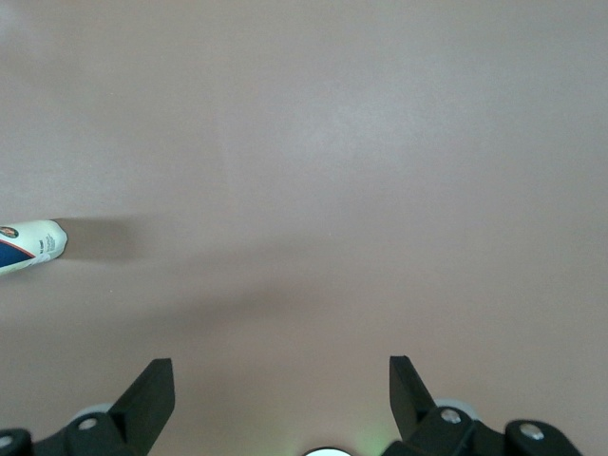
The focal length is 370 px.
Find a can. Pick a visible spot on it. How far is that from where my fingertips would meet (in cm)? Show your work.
Where the fingertips would meet: pixel (282, 363), depth ≈ 16.4 cm
Can: pixel (28, 242), depth ≈ 54.3 cm
Forward = object depth − fingertip depth = 54.3 − 16.4 = 37.9 cm
Right of the fingertips ≈ -40.3 cm
Down from the fingertips ≈ -4.0 cm
Total distance = √(forward² + right² + down²) = √(37.9² + (-40.3)² + (-4.0)²) = 55.5 cm
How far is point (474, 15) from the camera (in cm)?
59.8
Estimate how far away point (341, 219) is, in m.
0.649
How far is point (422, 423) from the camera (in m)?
0.108
